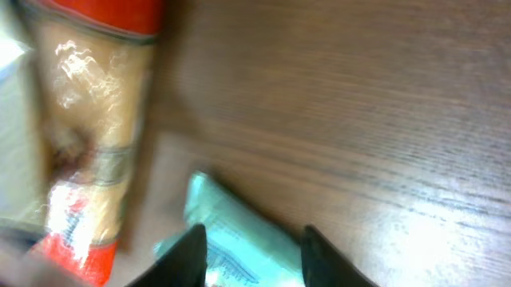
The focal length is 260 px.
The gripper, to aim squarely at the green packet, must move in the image down.
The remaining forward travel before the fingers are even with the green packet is 0.054 m.
